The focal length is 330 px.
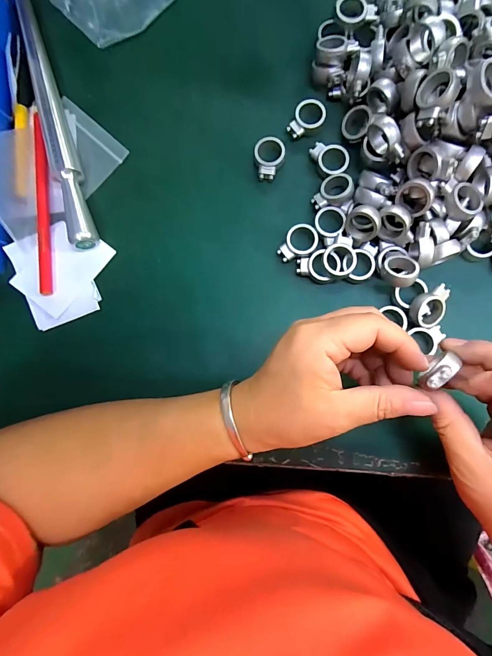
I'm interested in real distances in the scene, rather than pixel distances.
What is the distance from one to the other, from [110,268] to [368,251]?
214 millimetres

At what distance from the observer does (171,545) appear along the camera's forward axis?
20.8 centimetres

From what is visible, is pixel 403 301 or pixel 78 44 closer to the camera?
pixel 403 301

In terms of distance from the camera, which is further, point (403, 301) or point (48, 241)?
point (48, 241)

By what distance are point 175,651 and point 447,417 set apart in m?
0.179

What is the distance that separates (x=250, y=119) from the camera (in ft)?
0.960

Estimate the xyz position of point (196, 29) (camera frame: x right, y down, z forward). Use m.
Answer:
(-0.042, -0.261, 0.304)

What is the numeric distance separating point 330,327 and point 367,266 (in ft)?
0.350

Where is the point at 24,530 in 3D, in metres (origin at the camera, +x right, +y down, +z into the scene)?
(-0.127, 0.117, 0.193)

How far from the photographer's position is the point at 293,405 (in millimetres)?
179

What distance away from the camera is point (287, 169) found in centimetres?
28.4

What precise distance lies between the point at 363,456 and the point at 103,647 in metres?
0.192

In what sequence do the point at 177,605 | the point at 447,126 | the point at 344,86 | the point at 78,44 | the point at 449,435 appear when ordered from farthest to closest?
1. the point at 78,44
2. the point at 344,86
3. the point at 447,126
4. the point at 449,435
5. the point at 177,605

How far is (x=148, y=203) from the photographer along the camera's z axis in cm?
29.1

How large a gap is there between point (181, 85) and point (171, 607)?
37.0 centimetres

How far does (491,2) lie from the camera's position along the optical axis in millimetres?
255

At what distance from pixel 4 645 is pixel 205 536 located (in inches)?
4.70

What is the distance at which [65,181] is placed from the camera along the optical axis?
283 millimetres

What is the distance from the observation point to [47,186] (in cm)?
29.4

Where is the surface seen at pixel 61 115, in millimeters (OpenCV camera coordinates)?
(-155, -179, 296)

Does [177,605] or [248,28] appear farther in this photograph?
[248,28]

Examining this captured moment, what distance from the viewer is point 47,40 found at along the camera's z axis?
12.13 inches

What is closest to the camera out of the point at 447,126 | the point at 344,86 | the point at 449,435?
the point at 449,435
